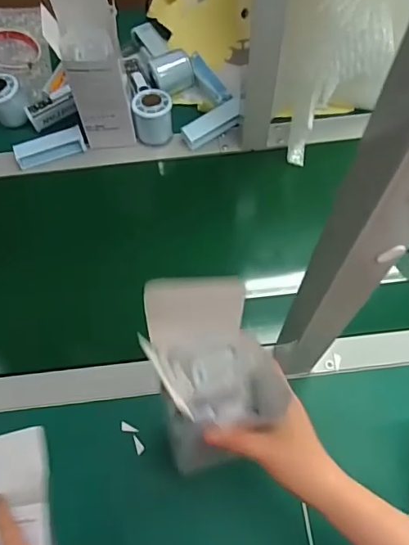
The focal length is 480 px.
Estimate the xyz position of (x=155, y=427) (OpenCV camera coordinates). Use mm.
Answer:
(-59, 183, 558)

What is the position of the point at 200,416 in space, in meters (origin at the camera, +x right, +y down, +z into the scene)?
(-0.003, 0.111, 0.365)

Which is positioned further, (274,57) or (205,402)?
(274,57)

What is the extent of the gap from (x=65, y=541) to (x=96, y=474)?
0.071 meters

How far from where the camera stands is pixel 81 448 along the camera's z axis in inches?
21.17

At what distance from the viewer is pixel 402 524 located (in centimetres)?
35.9

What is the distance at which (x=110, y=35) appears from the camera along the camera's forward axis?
58.2 centimetres

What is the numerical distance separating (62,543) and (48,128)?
1.862ft

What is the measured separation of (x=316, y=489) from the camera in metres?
0.369

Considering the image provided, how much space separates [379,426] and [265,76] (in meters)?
0.438

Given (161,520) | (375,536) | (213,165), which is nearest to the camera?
(375,536)

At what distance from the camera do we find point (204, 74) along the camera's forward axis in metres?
0.737

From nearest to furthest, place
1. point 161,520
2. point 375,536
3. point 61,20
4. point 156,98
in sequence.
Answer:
point 375,536
point 161,520
point 61,20
point 156,98

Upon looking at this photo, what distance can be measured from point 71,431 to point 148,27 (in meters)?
0.644

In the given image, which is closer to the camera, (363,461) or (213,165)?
(363,461)

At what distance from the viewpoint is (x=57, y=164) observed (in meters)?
0.722

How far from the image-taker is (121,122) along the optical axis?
680mm

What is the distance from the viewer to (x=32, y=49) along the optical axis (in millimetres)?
770

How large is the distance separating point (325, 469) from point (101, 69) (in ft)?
1.685

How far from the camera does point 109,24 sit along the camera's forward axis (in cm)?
58.7

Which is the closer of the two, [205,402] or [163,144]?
[205,402]

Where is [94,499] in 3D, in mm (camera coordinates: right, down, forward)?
(-122, 250, 518)

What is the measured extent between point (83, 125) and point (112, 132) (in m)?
0.042
